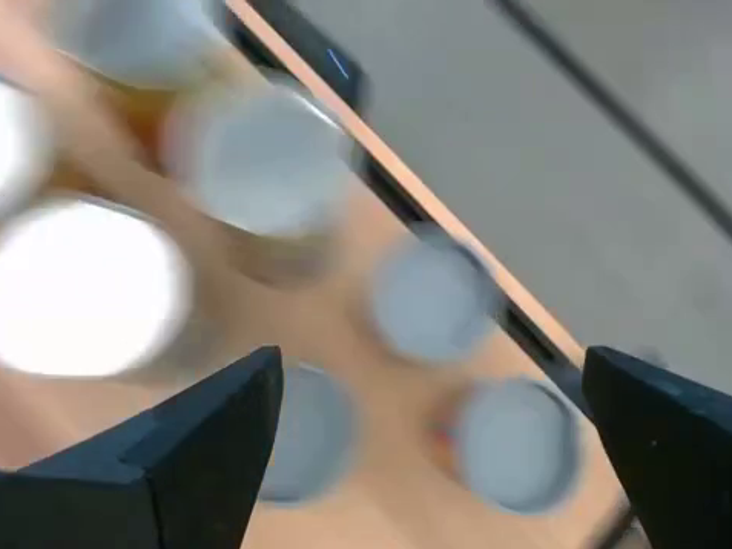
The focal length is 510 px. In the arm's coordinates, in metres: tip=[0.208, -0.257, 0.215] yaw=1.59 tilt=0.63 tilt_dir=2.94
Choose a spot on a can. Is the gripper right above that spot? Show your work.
Can: pixel (505, 427)
Spot straight below the gripper: (360, 392)
Error right in the image ≈ 0.063 m
Error up in the image ≈ -0.017 m
Image right, in the arm's axes = (cos(yaw), sin(yaw)) = (cos(1.59), sin(1.59)) = (-0.019, 1.000)
Image up, in the arm's axes = (-sin(yaw), cos(yaw)) = (-1.000, -0.019)
Move = error right × image right + error up × image up = 0.063 × (-0.019, 1.000) + (-0.017) × (-1.000, -0.019) = (0.016, 0.063) m
New position = tip + move = (0.208, -0.257) + (0.016, 0.063) = (0.224, -0.194) m
Length of the move = √(0.016² + 0.063²) = 0.065 m
Lined up (within 0.02 m)? 0.065 ≥ 0.02, so no
